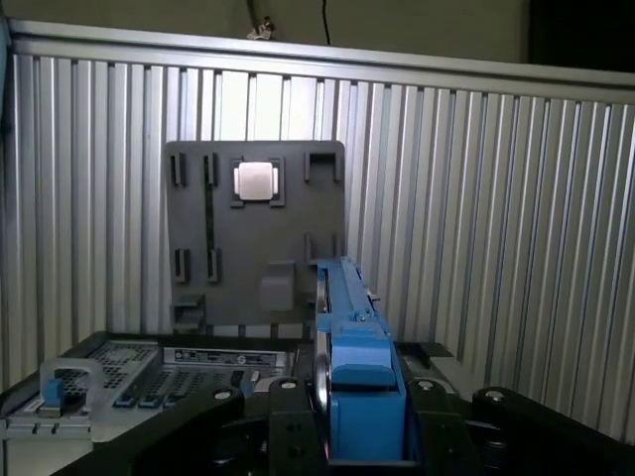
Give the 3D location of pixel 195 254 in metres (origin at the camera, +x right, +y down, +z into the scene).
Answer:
(-0.142, 0.013, 0.456)

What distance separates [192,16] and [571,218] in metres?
1.135

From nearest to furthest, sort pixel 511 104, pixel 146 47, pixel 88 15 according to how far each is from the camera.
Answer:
pixel 146 47, pixel 511 104, pixel 88 15

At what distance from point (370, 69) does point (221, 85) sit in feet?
0.571

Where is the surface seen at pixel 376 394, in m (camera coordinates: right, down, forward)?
(0.017, 0.045, 0.115)

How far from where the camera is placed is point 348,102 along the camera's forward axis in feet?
1.509

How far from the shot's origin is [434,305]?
1.612ft

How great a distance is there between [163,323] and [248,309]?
0.105 metres

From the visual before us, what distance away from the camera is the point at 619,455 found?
85 millimetres

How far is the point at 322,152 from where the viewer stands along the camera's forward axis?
0.454m

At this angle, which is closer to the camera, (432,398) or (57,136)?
(432,398)

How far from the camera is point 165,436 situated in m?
0.088

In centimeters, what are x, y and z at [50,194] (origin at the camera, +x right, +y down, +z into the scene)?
(-31.0, -5.5, 44.9)

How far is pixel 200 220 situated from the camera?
45.2 centimetres

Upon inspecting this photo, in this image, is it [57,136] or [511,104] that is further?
[511,104]

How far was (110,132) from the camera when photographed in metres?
0.446

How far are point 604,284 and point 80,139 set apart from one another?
667 millimetres

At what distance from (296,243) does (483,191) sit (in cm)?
23.8

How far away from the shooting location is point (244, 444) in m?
0.104

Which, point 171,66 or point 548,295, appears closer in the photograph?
point 171,66

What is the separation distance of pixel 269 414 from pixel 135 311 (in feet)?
1.396

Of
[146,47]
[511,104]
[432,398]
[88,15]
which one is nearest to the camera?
[432,398]

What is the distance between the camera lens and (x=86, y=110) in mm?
442
